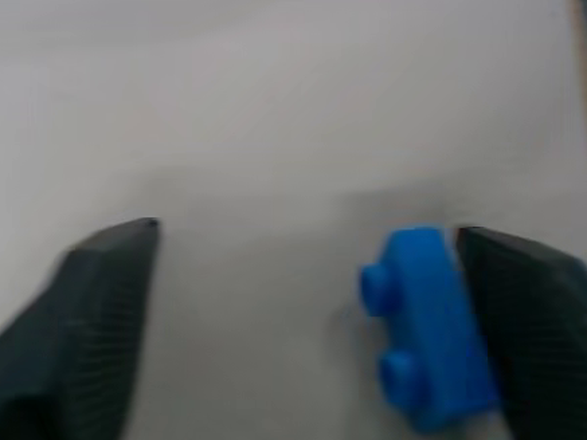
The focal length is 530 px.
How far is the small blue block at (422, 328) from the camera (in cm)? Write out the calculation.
True size ~ 1.4 cm
Opposite edges: (389, 339), (473, 314)
Apparent size = sqrt((473 - 389)**2 + (339 - 314)**2) = 88 px
Depth = focal length * true size / apparent size = 530 * 1.4 / 88 = 8.4 cm
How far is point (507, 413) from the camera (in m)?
0.08
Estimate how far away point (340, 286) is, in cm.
9.8
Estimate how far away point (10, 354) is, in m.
0.06
